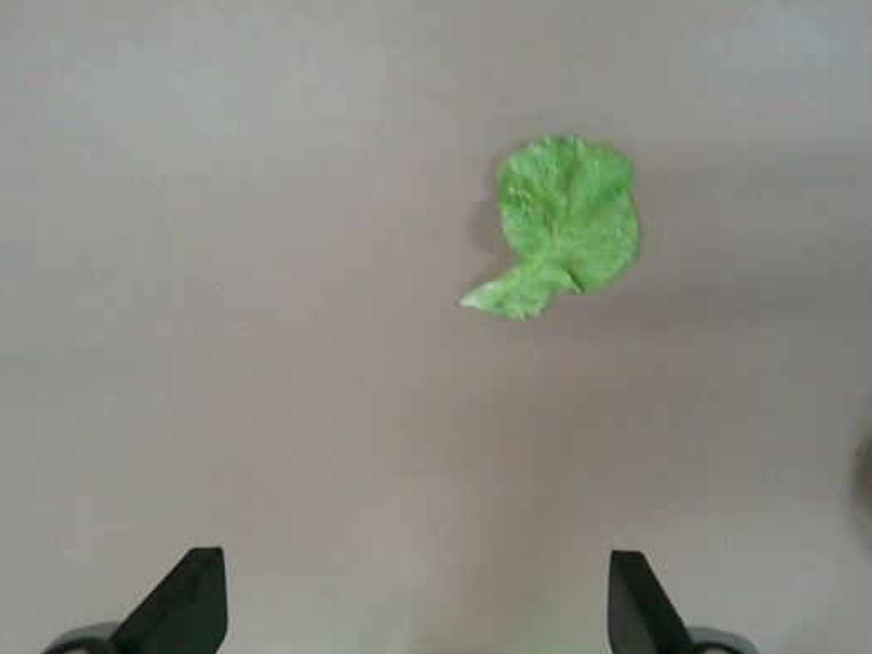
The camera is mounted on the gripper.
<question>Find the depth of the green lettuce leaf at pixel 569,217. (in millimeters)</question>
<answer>The depth is 516 millimetres.</answer>
